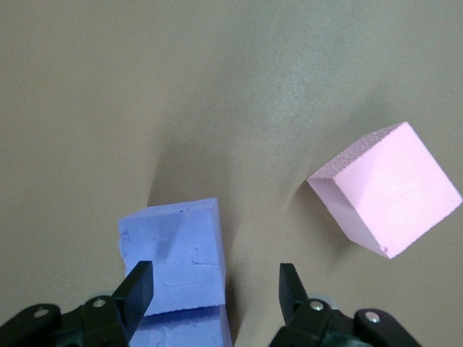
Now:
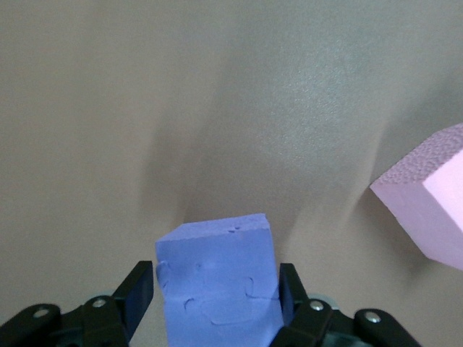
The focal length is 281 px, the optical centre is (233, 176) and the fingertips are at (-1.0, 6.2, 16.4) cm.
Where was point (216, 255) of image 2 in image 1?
[168, 230]
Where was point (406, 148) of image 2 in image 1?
[338, 149]
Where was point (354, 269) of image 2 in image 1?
[290, 248]
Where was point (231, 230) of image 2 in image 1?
[182, 210]
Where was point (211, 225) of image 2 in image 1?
[168, 207]
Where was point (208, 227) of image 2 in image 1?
[165, 208]
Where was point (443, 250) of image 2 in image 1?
[355, 233]
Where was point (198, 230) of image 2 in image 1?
[155, 211]
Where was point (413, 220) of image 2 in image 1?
[335, 209]
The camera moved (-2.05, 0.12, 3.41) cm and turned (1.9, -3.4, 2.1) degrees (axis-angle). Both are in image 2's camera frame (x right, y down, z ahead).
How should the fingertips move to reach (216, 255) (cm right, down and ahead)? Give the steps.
In image 1: (168, 230)
Lens distortion: small
Without the rotation = (168, 230) rotated by (-1.9, 3.4, -2.1) degrees = (187, 241)
Shift in x = 187 − 216 = -29 px
Pixels from centre = 187 − 233 = -46 px
Depth = (focal length × move right − pixels from centre × move ahead) ÷ shift = (281 × (-2.05) − (-46) × 3.41) ÷ (-29) = (-576.05 − (-156.86)) ÷ (-29) = -419.19 ÷ (-29) = 14.5 cm
Right of the camera = (x − centre x) × depth ÷ focal length = (216 − 233) × 14.5 ÷ 281 = -0.9 cm
Down from the camera = (y − centre y) × depth ÷ focal length = (255 − 176) × 14.5 ÷ 281 = 4.1 cm
Offset = (right, down, depth) − fingertips = (-0.9, 4.1, 14.5) − (-1.0, 6.2, 16.4) = (0.1, -2.1, -1.9) cm
Would the fingertips close on that exact spot? no
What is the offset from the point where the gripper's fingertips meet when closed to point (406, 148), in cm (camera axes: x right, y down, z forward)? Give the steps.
In image 1: (338, 149)
Lens distortion: small
Without the rotation = (338, 149) rotated by (-1.9, 3.4, -2.1) degrees = (356, 154)
Shift in x = 356 − 406 = -50 px
Pixels from centre = 356 − 233 = 123 px
Depth = (focal length × move right − pixels from centre × move ahead) ÷ shift = (281 × (-2.05) − 123 × 3.41) ÷ (-50) = (-576.05 − 419.43) ÷ (-50) = -995.48 ÷ (-50) = 19.9 cm
Right of the camera = (x − centre x) × depth ÷ focal length = (406 − 233) × 19.9 ÷ 281 = 12.3 cm
Down from the camera = (y − centre y) × depth ÷ focal length = (148 − 176) × 19.9 ÷ 281 = -2.0 cm
Offset = (right, down, depth) − fingertips = (12.3, -2.0, 19.9) − (-1.0, 6.2, 16.4) = (13.3, -8.2, 3.5) cm
Would the fingertips close on that exact spot? no
